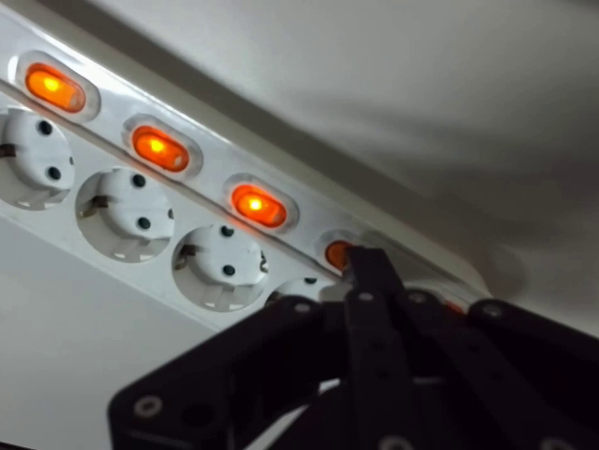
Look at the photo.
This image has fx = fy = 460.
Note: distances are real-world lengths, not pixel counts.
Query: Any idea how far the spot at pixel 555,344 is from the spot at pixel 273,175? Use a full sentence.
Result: The distance of the spot at pixel 555,344 from the spot at pixel 273,175 is about 4 in.
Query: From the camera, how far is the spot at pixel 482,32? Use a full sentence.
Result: The photo places the spot at pixel 482,32 at a depth of 7 in.
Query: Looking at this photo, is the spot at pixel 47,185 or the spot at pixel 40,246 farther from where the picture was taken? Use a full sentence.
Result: Between the spot at pixel 47,185 and the spot at pixel 40,246, the one lying at greater depth is the spot at pixel 40,246.
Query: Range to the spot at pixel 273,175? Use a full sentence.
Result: The spot at pixel 273,175 is at a depth of 7 in.
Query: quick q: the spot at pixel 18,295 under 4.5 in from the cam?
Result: no
